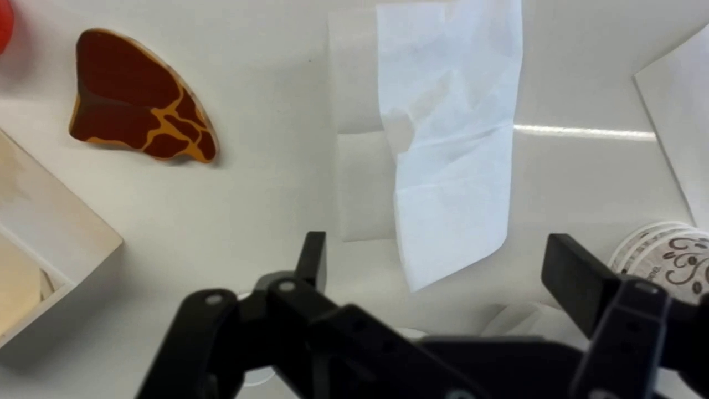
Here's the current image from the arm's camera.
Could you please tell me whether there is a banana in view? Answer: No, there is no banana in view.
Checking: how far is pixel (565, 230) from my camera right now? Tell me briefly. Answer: 31.2 centimeters.
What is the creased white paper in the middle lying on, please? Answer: On a white surface
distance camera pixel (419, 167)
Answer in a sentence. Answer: It's roughly 28.0 centimeters from the lens.
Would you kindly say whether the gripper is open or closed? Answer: It is open
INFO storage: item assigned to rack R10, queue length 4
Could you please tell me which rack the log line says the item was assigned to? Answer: Rack R10
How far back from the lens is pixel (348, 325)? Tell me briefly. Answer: 9.1 centimeters or so.
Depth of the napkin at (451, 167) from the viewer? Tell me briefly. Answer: Roughly 28.3 centimeters.
